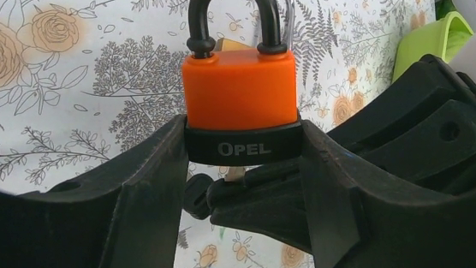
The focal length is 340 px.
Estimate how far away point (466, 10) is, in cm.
66.0
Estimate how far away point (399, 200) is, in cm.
6.1
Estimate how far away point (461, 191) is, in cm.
12.6
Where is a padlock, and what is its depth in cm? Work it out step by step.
Location: (240, 92)
Opposite edges: (182, 69), (294, 64)
Span in pixels = sqrt((294 - 182)^2 + (69 - 64)^2) = 112 px
Physical span ≈ 4.0 cm
Depth = focal length * physical span / span in pixels = 340 * 4.0 / 112 = 12.1 cm
